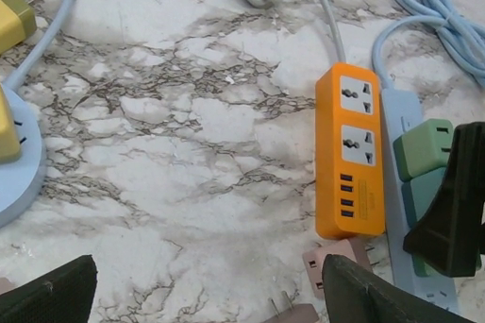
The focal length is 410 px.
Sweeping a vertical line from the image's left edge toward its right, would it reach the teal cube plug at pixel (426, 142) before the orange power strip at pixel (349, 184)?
no

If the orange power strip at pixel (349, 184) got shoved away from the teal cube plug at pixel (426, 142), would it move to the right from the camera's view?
no

